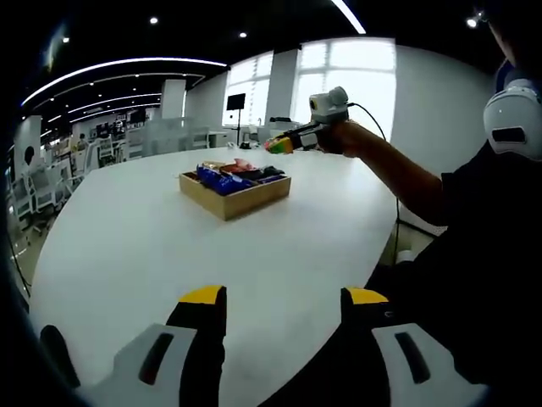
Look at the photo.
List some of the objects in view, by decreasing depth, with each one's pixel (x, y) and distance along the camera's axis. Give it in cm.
- black monitor: [235, 102], 318.4 cm
- white office chair: [197, 138], 285.6 cm
- wooden box: [226, 208], 29.8 cm
- blue snack bag: [223, 185], 28.9 cm

